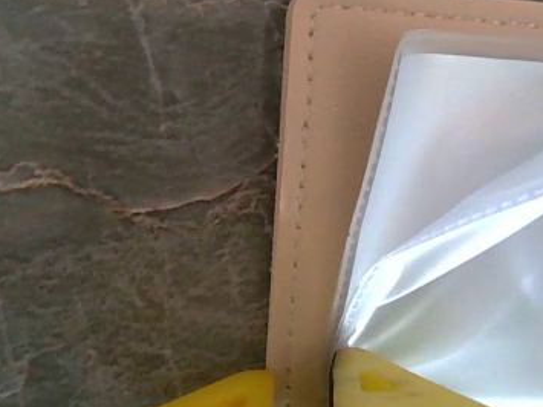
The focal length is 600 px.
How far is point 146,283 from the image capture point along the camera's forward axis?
0.090 m

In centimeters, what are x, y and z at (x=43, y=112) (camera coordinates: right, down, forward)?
(-3.1, -1.2, 8.3)

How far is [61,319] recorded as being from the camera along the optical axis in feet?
0.290

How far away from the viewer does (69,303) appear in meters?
0.088

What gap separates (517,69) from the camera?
91 mm

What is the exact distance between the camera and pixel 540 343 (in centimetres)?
10.0

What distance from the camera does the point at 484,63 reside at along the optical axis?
0.294 feet

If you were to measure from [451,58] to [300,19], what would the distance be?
0.94 inches

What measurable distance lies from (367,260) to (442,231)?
13mm

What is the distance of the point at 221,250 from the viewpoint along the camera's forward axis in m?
0.091

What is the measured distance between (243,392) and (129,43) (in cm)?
4.9

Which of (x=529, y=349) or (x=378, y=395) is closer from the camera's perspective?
(x=378, y=395)

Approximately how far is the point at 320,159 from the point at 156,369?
0.130ft

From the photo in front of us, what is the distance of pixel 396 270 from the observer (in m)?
0.093

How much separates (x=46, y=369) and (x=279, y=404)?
0.035 m

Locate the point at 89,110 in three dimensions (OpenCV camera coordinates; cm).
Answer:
(-2.5, -1.3, 8.4)

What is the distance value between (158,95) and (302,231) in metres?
0.029

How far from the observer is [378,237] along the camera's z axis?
92mm

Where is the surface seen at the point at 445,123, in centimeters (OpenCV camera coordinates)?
(2.7, -1.2, 9.0)
